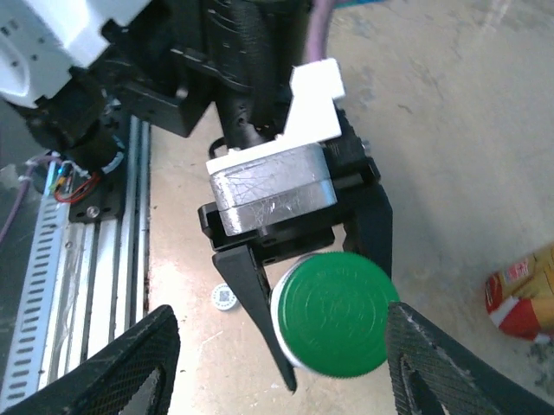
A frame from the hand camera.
the dark green cap at pixel [333, 312] L/R = right
